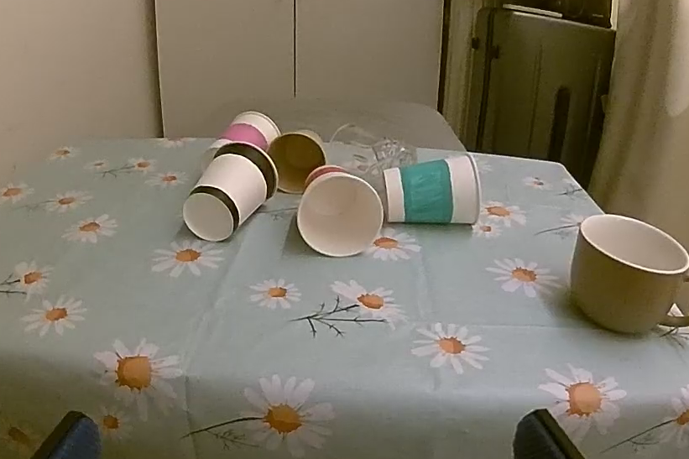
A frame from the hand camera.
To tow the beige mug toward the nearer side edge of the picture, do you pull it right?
Yes.
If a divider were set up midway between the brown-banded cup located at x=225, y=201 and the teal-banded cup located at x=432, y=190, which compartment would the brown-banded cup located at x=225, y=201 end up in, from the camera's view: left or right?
Left.
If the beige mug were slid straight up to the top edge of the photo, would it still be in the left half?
No.
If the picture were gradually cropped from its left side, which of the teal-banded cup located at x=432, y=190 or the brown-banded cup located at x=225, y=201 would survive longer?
The teal-banded cup.
